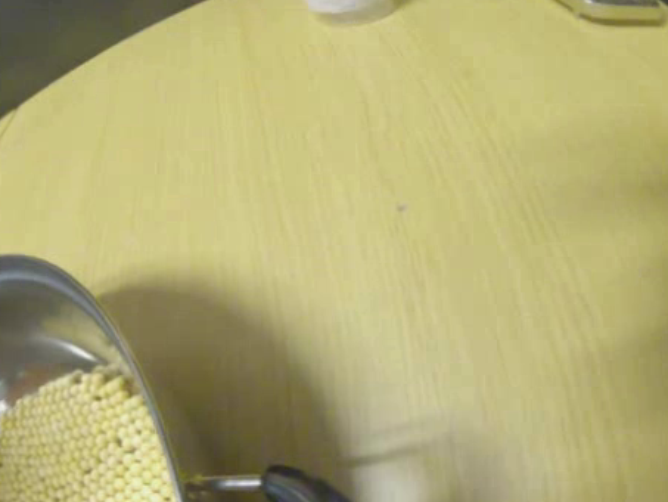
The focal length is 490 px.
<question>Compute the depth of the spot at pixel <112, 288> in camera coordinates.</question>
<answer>About 24.6 cm.</answer>
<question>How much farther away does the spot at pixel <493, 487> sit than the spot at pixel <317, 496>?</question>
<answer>That's about 4.8 cm.</answer>
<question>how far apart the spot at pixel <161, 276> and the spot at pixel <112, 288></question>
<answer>3.6 cm</answer>
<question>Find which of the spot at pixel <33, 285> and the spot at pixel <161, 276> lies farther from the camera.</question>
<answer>The spot at pixel <161, 276>, it's more distant.</answer>
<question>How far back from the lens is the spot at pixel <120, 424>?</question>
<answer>I'd estimate 18.8 cm.</answer>
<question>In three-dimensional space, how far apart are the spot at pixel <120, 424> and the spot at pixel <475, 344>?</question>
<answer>It's about 16.2 cm.</answer>
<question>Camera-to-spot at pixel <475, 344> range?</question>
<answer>I'd estimate 16.9 cm.</answer>
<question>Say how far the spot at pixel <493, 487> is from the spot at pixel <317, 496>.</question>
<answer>approx 8.3 cm</answer>
